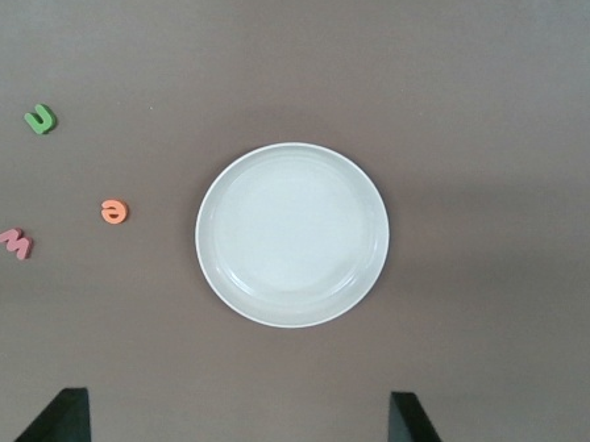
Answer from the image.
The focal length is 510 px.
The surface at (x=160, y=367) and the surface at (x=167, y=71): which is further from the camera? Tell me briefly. Looks like the surface at (x=160, y=367).
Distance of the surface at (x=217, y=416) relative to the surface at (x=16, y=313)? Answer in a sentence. That's roughly 10.3 in.
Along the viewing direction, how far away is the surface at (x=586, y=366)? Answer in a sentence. It's roughly 23.5 in from the lens.
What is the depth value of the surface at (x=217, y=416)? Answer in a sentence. It's 23.8 in away.
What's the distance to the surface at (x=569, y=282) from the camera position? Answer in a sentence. The depth is 22.5 in.
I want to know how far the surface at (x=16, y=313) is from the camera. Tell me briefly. Around 22.2 in.
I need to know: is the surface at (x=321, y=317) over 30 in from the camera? No.
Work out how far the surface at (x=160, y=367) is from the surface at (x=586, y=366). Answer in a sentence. I get 19.5 in.
